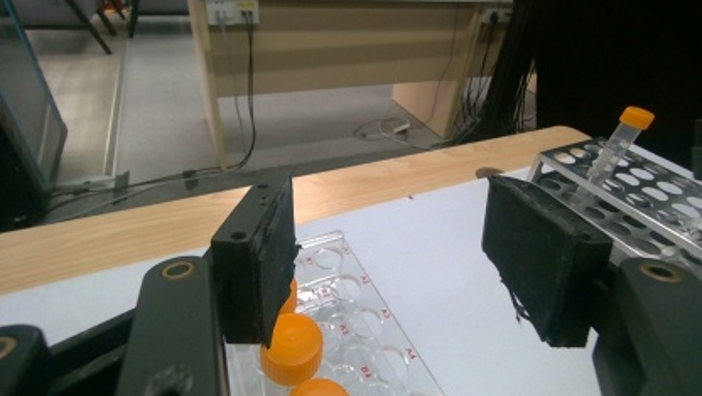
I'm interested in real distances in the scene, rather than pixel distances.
**Question:** What is the Euclidean distance between the spot at pixel <199, 300> and the spot at pixel <51, 42>?
**Answer:** 12.4 feet

**Question:** Checking: how far is the spot at pixel <316, 26> from my camera right now?
**Answer:** 4.5 feet

**Question:** How far away from the viewer does the spot at pixel <157, 108> sit?
**Answer:** 6.7 feet

